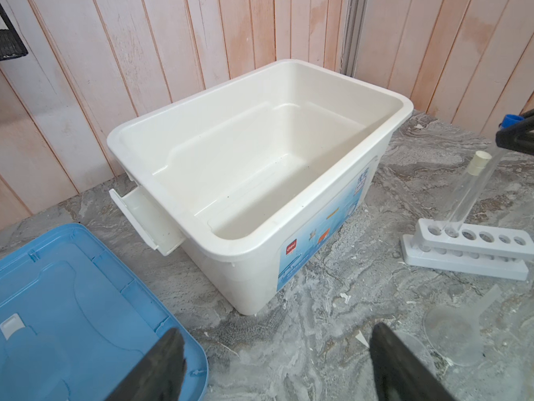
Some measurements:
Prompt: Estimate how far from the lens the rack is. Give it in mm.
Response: 360

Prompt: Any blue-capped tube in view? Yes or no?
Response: yes

